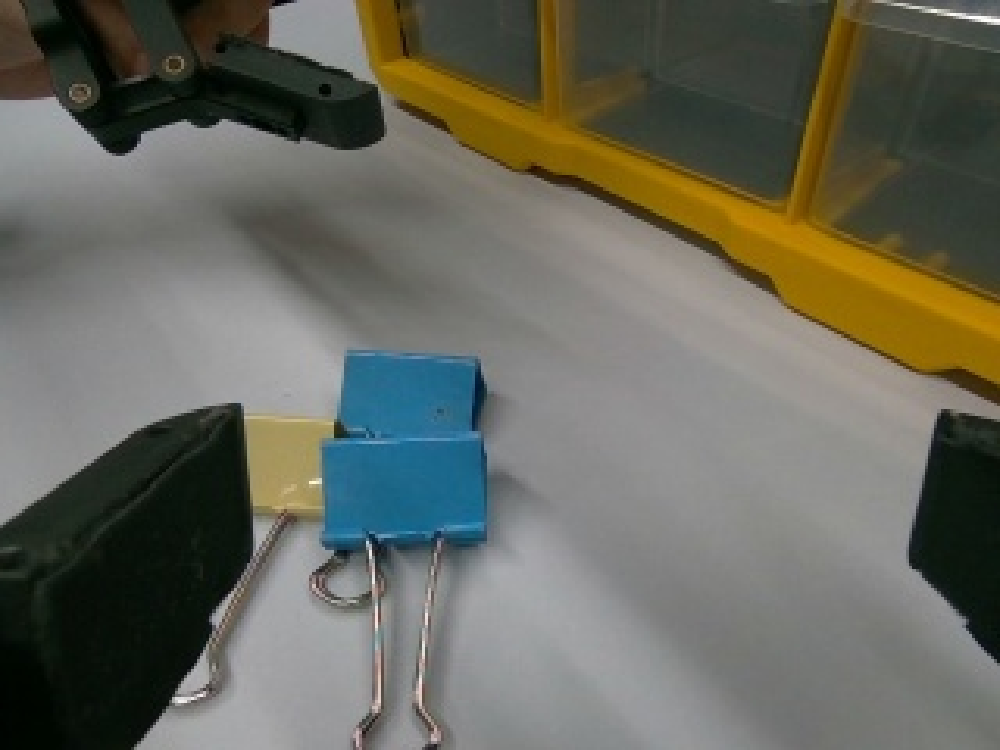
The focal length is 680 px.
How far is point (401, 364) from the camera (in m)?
0.202
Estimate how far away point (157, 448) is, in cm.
7.5
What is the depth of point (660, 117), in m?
0.252
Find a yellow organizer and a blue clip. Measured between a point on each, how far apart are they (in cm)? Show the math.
Yellow organizer: pixel (910, 148), depth ≈ 18.9 cm
Blue clip: pixel (414, 395), depth ≈ 20.0 cm
Difference in the image plane ≈ 15.7 cm
Depth difference = 20.0 − 18.9 = 1.1 cm
Distance = √(difference in the image plane² + depth difference²) = √(15.7² + 1.1²) = 15.7 cm
